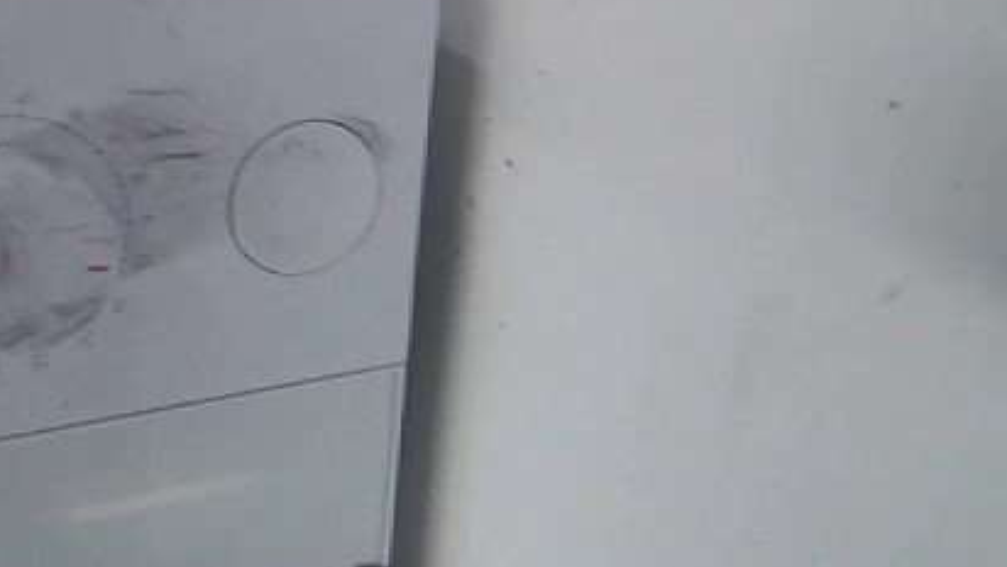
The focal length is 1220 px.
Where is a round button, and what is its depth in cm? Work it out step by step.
Pixel: (306, 189)
Endpoints: (305, 123), (305, 272)
Size in the image = 272 − 123 = 149 px
Actual size ≈ 3.3 cm
Depth = focal length × actual size / size in the image = 1220 × 3.3 / 149 = 27.0 cm
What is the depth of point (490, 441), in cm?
29.8
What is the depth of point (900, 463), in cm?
18.2
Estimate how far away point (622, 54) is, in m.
0.229
